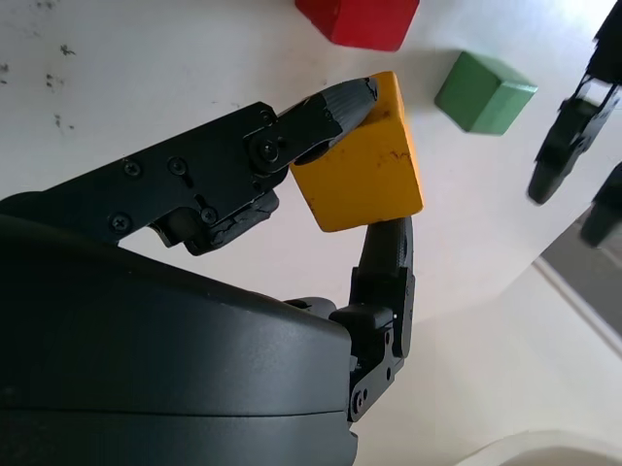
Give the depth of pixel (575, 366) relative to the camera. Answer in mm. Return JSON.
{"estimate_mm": 875}
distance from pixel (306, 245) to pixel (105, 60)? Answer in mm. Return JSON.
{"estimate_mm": 249}
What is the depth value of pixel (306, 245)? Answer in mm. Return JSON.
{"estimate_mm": 406}
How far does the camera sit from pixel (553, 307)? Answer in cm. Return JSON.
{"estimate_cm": 95.9}
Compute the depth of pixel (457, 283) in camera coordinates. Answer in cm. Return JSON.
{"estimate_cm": 66.5}
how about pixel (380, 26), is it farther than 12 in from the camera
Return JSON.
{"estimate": false}
